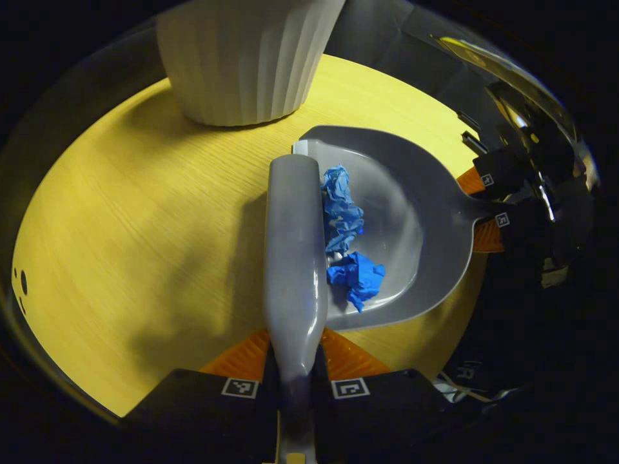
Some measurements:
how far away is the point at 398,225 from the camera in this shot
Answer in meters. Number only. 0.208
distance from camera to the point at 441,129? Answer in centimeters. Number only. 27.3
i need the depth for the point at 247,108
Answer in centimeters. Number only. 18.7
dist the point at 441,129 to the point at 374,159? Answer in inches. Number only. 8.1
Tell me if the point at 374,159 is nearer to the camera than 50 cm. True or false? True.
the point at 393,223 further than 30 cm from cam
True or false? False.
